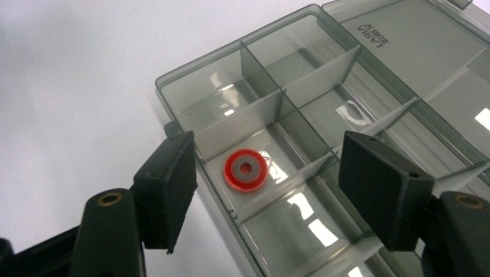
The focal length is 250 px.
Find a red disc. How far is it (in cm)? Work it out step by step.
Location: (245, 164)
Edges: (224, 170), (267, 170)
Span in pixels = 267 - 224 = 43 px
True span: about 2.8 cm
Depth = focal length * true span / span in pixels = 250 * 2.8 / 43 = 16.3 cm
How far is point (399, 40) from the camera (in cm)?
21.4
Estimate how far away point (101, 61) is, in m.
0.218
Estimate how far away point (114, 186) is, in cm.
17.3
